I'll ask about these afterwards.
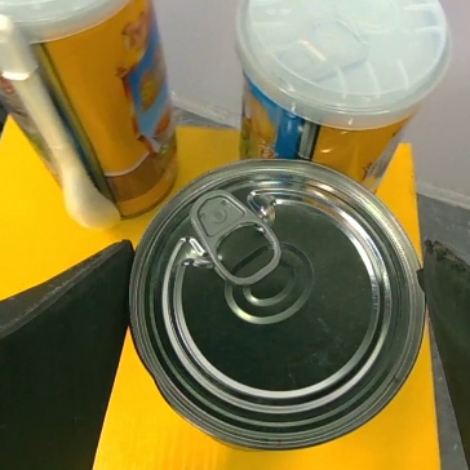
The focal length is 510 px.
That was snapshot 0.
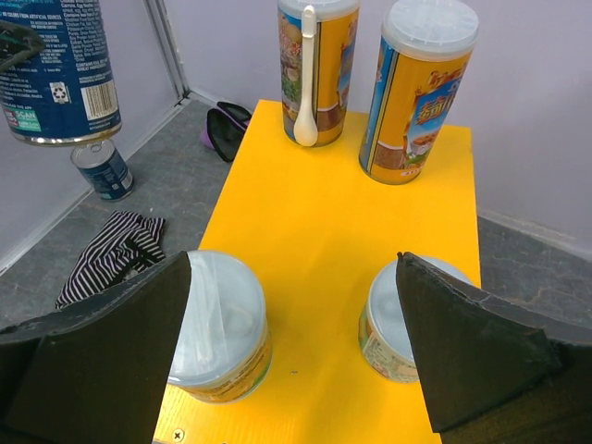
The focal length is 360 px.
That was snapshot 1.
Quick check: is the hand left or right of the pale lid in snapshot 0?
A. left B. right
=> A
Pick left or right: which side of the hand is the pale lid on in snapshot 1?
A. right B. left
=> A
